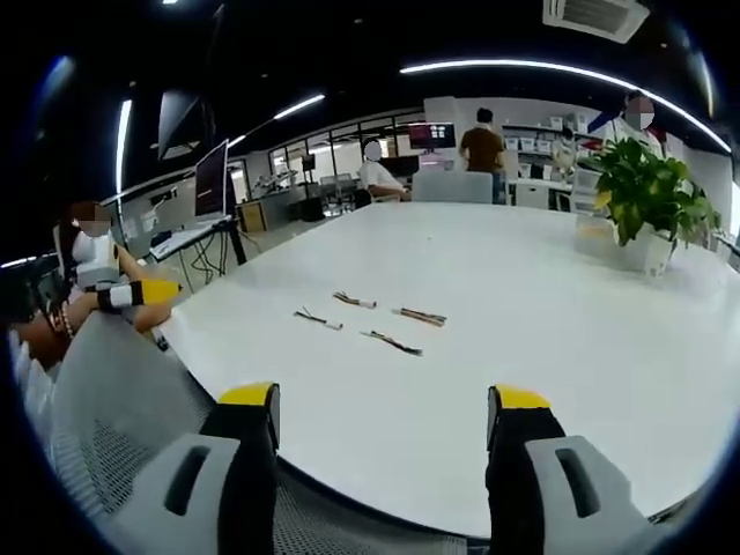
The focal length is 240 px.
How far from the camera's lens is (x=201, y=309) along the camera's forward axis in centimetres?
44.3

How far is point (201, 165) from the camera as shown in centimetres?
67.7

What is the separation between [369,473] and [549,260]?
0.53 m

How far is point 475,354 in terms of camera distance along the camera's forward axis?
26.3 centimetres

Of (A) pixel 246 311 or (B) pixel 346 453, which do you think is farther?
(A) pixel 246 311

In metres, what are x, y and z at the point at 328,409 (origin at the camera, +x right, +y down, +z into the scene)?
(-0.050, 0.131, 0.219)

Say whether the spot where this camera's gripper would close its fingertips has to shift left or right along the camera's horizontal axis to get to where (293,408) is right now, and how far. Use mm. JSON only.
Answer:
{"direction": "left", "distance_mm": 101}

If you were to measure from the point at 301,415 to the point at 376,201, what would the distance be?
2.51 meters

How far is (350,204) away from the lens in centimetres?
516.7

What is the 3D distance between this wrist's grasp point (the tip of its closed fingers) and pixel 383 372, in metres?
0.14

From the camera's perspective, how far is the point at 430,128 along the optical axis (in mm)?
2933

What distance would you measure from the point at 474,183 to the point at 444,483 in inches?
47.85

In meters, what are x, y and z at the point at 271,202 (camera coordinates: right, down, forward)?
(-2.281, -1.668, 4.672)

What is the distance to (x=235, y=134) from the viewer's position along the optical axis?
14.174 feet

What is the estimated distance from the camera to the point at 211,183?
629 mm

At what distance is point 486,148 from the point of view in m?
2.11

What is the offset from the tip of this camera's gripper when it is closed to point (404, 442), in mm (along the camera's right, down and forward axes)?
(11, 86, 51)

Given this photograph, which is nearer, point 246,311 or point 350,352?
point 350,352

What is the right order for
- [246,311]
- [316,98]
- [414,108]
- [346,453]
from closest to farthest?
[346,453] < [246,311] < [316,98] < [414,108]

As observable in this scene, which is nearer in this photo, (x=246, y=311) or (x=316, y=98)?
(x=246, y=311)

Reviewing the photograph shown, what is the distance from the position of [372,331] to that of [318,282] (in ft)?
0.69

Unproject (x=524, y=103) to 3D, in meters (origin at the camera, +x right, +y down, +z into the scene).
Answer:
(3.377, -4.103, 3.737)

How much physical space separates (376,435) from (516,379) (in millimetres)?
155

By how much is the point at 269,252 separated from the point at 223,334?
0.44m

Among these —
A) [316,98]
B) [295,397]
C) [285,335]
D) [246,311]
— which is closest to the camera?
[295,397]

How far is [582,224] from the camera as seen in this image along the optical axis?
1.595 ft

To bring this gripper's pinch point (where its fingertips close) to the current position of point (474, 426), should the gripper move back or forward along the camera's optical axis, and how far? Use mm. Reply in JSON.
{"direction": "forward", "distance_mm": 53}
